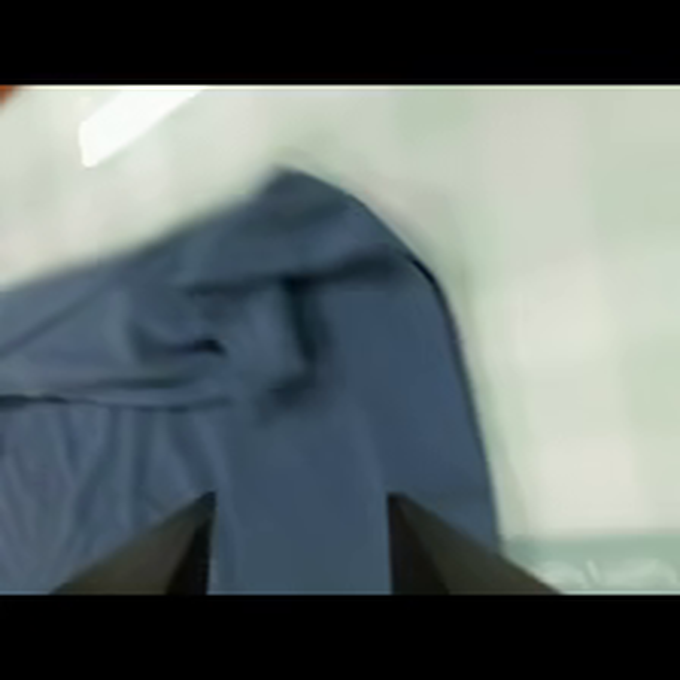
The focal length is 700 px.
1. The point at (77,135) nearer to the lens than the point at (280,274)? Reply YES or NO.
NO.
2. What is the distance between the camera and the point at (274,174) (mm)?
About 376 millimeters.
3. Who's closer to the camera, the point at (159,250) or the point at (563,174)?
Pretty sure it's the point at (563,174).
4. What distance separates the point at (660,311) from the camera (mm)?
It's 267 millimeters away.
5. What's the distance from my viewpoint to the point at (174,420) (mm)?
Roughly 456 millimeters.
